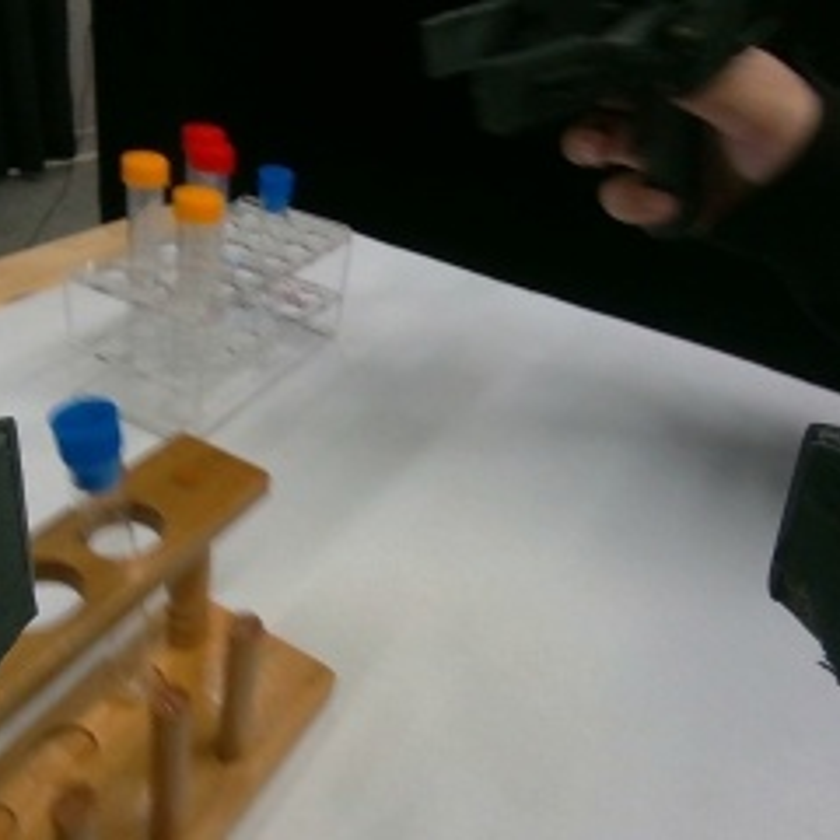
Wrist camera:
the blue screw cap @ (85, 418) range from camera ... 18.1 cm.
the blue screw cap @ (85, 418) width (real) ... 1.4 cm.
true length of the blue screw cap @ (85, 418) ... 2.2 cm.
